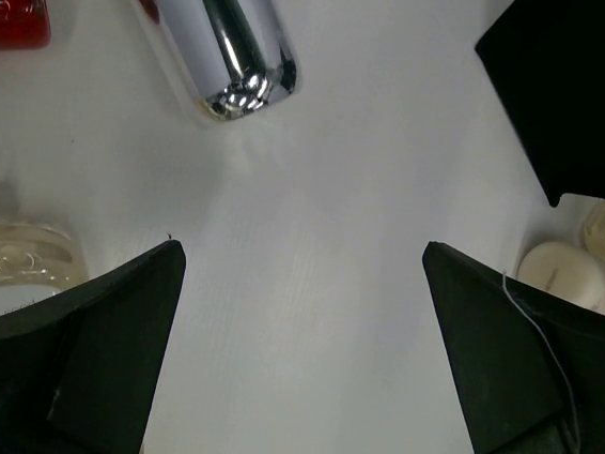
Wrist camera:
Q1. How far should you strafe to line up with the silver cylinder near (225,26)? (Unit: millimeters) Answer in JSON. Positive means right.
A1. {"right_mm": -43}

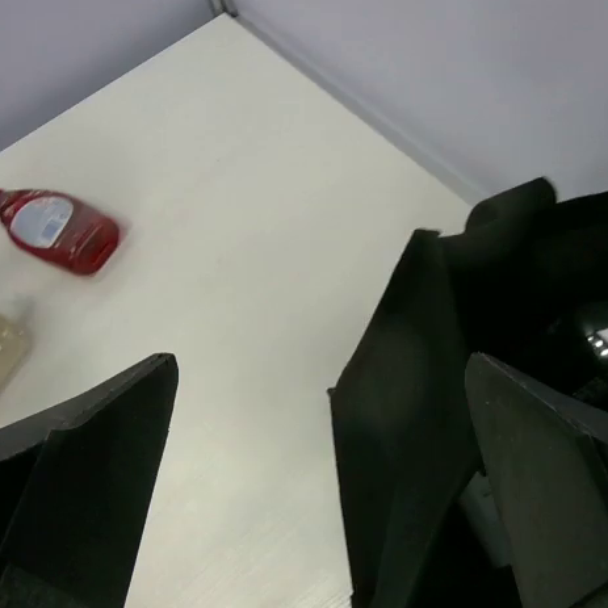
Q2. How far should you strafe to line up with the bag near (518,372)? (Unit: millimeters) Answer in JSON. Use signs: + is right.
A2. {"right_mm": 48}

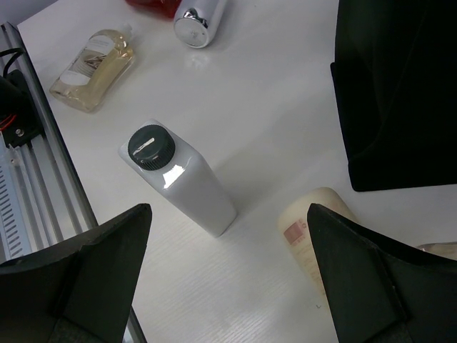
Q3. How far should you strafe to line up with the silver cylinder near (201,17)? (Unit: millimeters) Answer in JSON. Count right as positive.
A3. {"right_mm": -47}

